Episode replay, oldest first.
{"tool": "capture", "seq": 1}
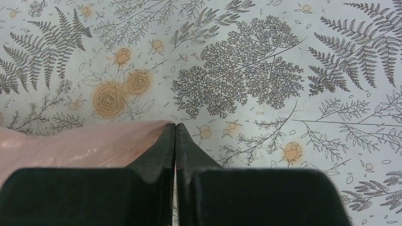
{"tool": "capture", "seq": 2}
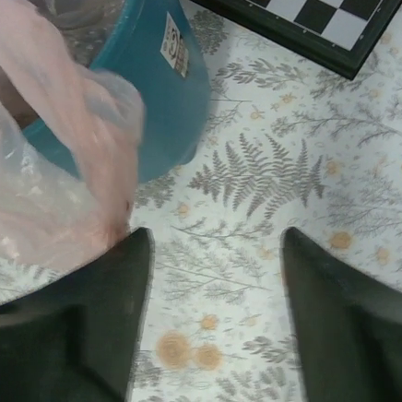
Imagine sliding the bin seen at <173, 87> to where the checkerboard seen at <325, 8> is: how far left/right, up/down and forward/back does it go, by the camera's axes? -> 15.3 cm right, 11.6 cm up, 11.7 cm forward
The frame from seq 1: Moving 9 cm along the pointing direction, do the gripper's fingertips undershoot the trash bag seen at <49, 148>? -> No
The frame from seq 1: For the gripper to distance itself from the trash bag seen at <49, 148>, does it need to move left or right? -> Right
